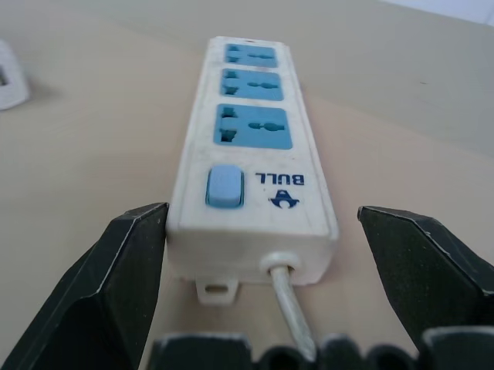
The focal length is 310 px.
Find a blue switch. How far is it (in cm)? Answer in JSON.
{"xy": [225, 187], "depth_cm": 10.1}
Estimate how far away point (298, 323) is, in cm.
9.6
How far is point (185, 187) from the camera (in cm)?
10.4
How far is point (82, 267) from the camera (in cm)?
6.2
